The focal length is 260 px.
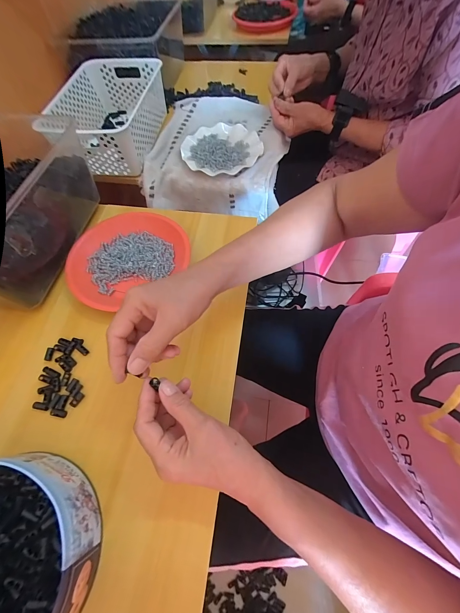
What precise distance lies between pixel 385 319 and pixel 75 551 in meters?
0.349

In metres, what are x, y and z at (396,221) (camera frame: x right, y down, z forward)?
(0.186, -0.095, 0.292)

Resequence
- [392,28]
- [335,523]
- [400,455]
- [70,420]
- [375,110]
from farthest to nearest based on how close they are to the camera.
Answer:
[375,110] > [392,28] > [70,420] > [335,523] > [400,455]

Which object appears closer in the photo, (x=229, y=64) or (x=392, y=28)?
(x=392, y=28)

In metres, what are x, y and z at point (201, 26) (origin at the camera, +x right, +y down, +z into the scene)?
(-0.106, -1.045, 0.977)

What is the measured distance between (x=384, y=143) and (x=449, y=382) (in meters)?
0.592

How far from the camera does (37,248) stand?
0.376 meters

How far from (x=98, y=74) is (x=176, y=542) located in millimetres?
976

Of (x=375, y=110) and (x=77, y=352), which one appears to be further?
(x=375, y=110)

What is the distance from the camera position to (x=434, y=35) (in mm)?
428

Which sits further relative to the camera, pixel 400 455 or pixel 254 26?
pixel 254 26

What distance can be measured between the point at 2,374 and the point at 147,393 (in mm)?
246

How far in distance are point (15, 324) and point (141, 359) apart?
10.36 inches

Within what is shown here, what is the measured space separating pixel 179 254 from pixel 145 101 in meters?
0.422

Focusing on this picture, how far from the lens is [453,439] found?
0.538 feet

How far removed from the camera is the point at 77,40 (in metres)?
0.667

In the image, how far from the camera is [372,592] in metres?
0.204

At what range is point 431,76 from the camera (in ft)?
1.520

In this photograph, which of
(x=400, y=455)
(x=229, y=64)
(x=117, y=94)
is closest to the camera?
(x=400, y=455)

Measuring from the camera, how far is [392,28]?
0.480m

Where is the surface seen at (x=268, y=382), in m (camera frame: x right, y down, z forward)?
(0.078, 0.153, 0.527)

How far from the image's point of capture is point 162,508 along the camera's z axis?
0.949 feet

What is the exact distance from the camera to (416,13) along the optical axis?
435 mm
